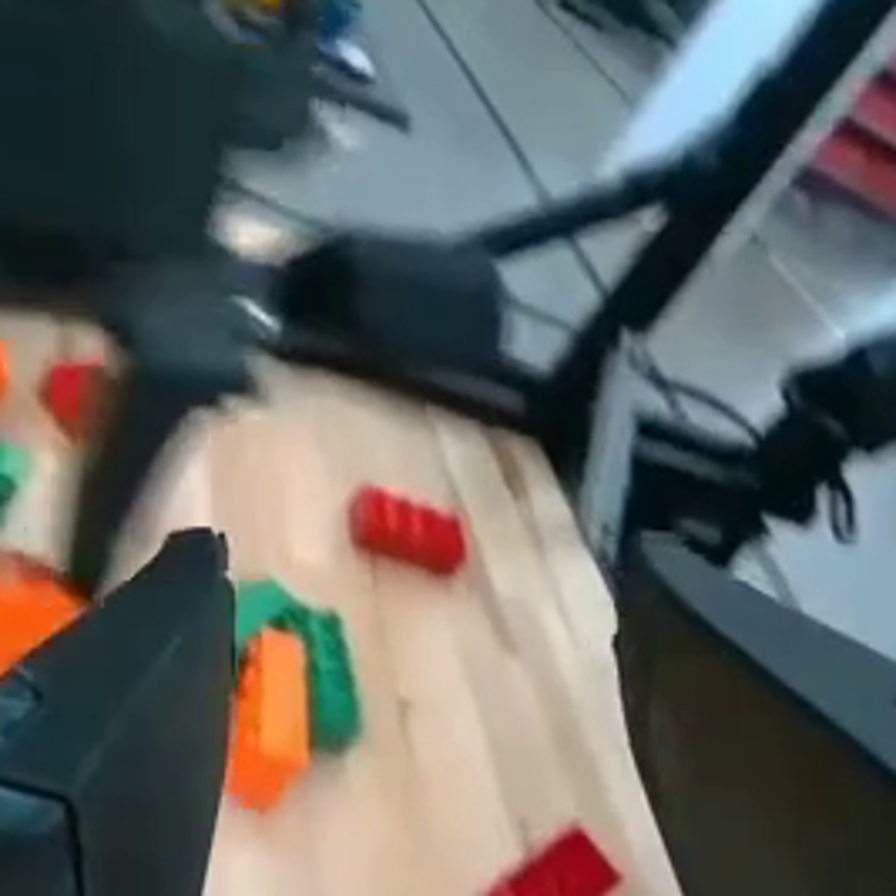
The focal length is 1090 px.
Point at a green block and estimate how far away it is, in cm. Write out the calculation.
Pixel: (330, 676)
Edge pixels: (314, 609), (339, 748)
Apparent size = √((339 - 314)² + (748 - 609)²) = 141 px
Real size ≈ 6.3 cm
Depth = focal length × real size / apparent size = 1090 × 6.3 / 141 = 48.7 cm
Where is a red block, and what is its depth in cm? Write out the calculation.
Pixel: (404, 531)
Edge pixels: (351, 512), (465, 552)
Apparent size = √((465 - 351)² + (552 - 512)²) = 121 px
Real size ≈ 7.0 cm
Depth = focal length × real size / apparent size = 1090 × 7.0 / 121 = 63.1 cm
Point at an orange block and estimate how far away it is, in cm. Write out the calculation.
Pixel: (270, 719)
Edge pixels: (268, 632), (268, 807)
Apparent size = 807 - 632 = 175 px
Real size ≈ 6.9 cm
Depth = focal length × real size / apparent size = 1090 × 6.9 / 175 = 43.0 cm
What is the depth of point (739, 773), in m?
0.078
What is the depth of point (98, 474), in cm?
20.7
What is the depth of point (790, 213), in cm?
497.0
